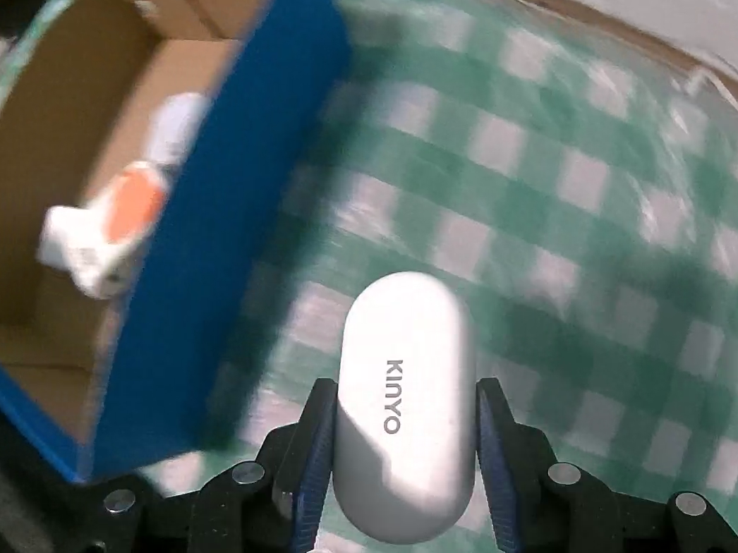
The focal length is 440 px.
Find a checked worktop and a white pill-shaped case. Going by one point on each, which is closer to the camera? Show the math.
Checked worktop: pixel (672, 321), depth ~ 24.8 cm
White pill-shaped case: pixel (403, 398), depth ~ 10.9 cm
Depths: 10.9 < 24.8
Closer: white pill-shaped case
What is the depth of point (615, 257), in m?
0.26
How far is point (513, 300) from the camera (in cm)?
25.7
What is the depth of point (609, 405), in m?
0.25
